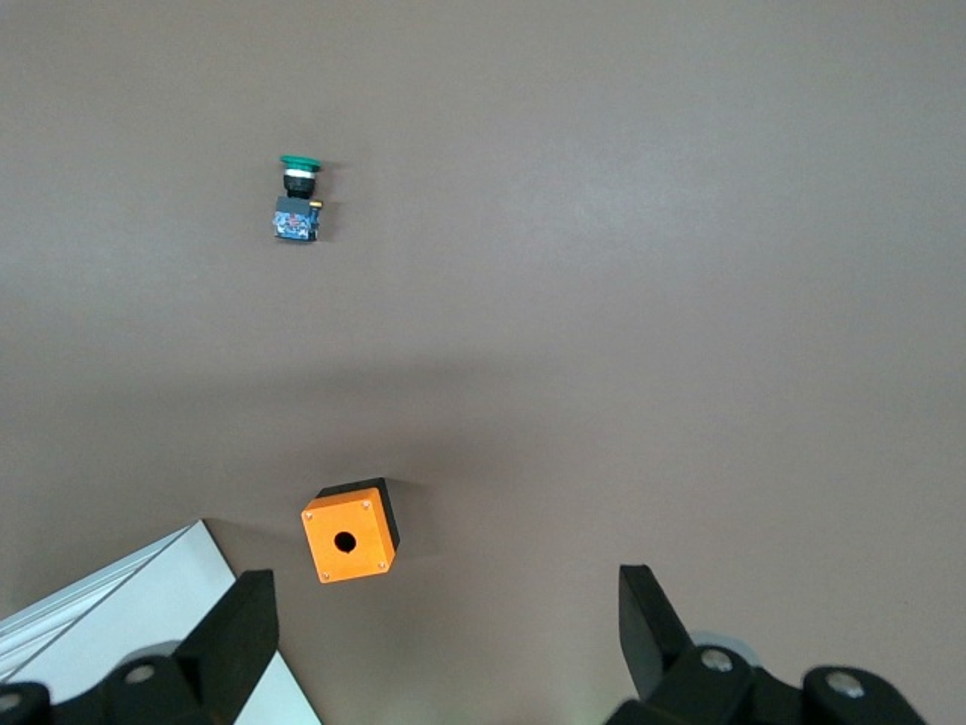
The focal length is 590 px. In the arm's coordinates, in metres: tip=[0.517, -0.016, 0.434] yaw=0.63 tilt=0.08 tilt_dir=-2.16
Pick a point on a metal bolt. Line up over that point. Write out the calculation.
Metal bolt: at (839, 680)
Spot straight below the gripper: (503, 360)
Gap right in the image: about 0.073 m
Gap up in the image: about 0.016 m (measured parallel to the ground, though from here the point appears below the landing spot)
Image right, in the arm's axes = (cos(yaw), sin(yaw)) = (cos(0.63), sin(0.63)) = (0.808, 0.589)
Image up, in the arm's axes = (-sin(yaw), cos(yaw)) = (-0.589, 0.808)
Move = gap right * image right + gap up * image up = 0.073 * (0.808, 0.589) + 0.016 * (-0.589, 0.808) = (0.050, 0.056) m
New position = tip + move = (0.517, -0.016) + (0.050, 0.056) = (0.567, 0.040) m
Length of the move = sqrt(0.050^2 + 0.056^2) = 0.075 m
Lined up to begin with (within 0.02 m)? 0.075 >= 0.02, so no
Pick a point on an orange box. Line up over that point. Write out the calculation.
Orange box: at (350, 521)
Spot straight below the gripper: (503, 360)
Gap right in the image: about -0.149 m
Gap up in the image: about -0.149 m
Image right, in the arm's axes = (cos(yaw), sin(yaw)) = (cos(0.63), sin(0.63)) = (0.808, 0.589)
Image up, in the arm's axes = (-sin(yaw), cos(yaw)) = (-0.589, 0.808)
Move = gap right * image right + gap up * image up = -0.149 * (0.808, 0.589) + (-0.149) * (-0.589, 0.808) = (-0.033, -0.208) m
New position = tip + move = (0.517, -0.016) + (-0.033, -0.208) = (0.484, -0.224) m
Length of the move = sqrt((-0.033)^2 + (-0.208)^2) = 0.211 m
Lined up to begin with (within 0.02 m)? 0.211 >= 0.02, so no
